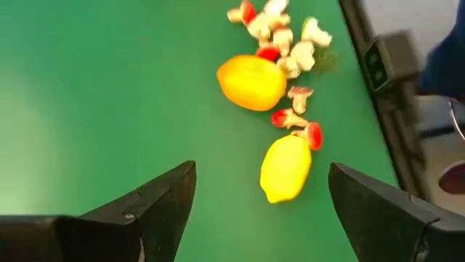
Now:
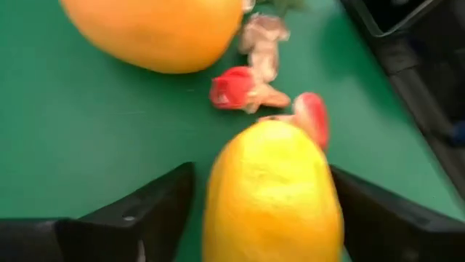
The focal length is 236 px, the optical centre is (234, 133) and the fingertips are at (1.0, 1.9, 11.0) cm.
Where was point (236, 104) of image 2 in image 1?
[280, 125]
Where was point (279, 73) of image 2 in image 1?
[309, 108]
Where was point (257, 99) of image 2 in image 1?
[289, 124]
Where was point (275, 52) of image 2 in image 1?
[303, 101]
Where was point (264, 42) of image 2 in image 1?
[297, 97]
